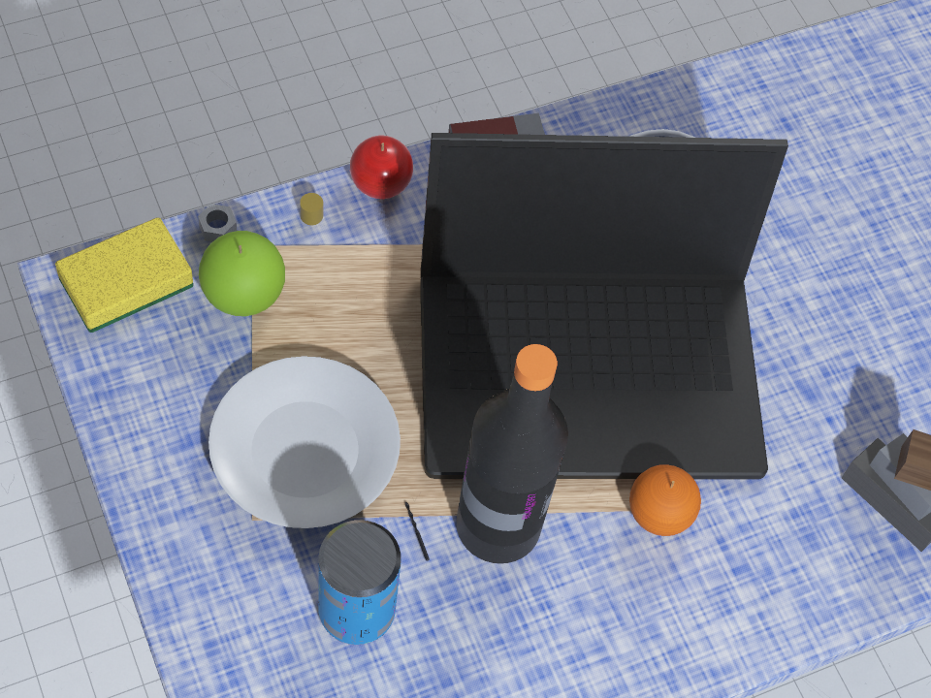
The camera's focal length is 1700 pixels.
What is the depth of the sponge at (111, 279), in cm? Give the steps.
True size ≈ 11.0 cm
Opposite edges: (70, 298), (179, 249)
Apparent size = √((179 − 70)² + (298 − 249)²) = 120 px
Depth = focal length × true size ÷ apparent size = 1700 × 11.0 ÷ 120 = 155.8 cm
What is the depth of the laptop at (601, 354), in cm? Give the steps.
True size ≈ 30.5 cm
Opposite edges: (599, 478), (605, 136)
Apparent size = √((605 − 599)² + (478 − 136)²) = 342 px
Depth = focal length × true size ÷ apparent size = 1700 × 30.5 ÷ 342 = 151.6 cm
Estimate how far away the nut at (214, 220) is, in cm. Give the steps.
True size ≈ 3.4 cm
Opposite edges: (199, 227), (233, 214)
Apparent size = √((233 − 199)² + (227 − 214)²) = 36 px
Depth = focal length × true size ÷ apparent size = 1700 × 3.4 ÷ 36 = 160.6 cm
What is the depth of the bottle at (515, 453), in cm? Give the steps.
True size ≈ 7.3 cm
Opposite edges: (469, 442), (560, 464)
Apparent size = √((560 − 469)² + (464 − 442)²) = 94 px
Depth = focal length × true size ÷ apparent size = 1700 × 7.3 ÷ 94 = 132.0 cm
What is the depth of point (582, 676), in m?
1.452
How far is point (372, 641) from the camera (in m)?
1.448
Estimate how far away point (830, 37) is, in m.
1.814
